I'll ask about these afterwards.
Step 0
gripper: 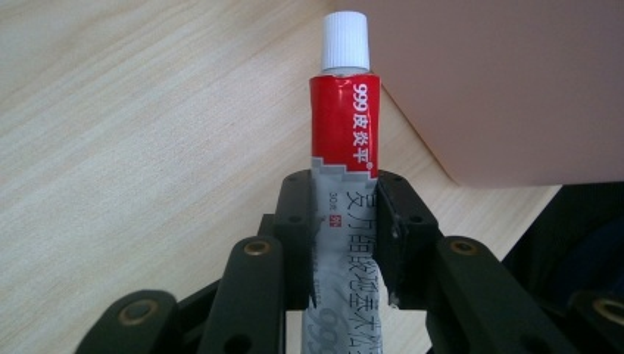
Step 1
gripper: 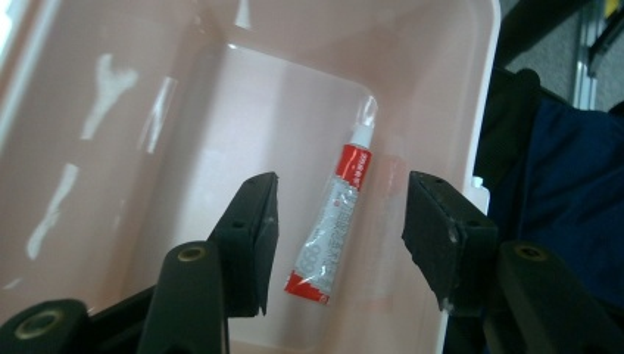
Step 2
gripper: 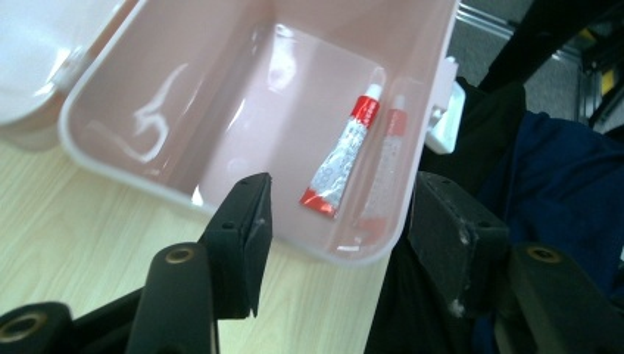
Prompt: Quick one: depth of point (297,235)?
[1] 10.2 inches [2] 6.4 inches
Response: 1

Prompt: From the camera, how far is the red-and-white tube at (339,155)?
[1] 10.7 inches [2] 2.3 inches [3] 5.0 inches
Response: 1

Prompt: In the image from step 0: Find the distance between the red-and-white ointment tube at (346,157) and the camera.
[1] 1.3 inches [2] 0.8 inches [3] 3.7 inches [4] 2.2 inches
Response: 3

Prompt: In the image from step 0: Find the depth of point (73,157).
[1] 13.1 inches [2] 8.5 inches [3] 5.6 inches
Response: 3

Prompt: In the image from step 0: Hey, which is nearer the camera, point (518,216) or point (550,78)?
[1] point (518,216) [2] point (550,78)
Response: 2

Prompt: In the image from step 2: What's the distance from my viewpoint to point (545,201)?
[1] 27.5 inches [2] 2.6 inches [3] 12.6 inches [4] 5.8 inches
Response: 3

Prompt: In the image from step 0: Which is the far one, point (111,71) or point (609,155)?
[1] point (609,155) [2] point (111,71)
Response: 2

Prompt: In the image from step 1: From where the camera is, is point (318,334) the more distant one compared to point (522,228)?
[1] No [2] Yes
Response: 1

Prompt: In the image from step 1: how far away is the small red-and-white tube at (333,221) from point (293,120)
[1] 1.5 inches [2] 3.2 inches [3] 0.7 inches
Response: 2

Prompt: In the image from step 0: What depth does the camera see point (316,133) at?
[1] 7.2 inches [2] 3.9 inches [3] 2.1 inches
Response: 2

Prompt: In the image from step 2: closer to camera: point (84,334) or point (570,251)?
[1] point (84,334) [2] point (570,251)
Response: 1

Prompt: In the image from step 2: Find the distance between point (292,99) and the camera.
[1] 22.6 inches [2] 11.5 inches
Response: 2

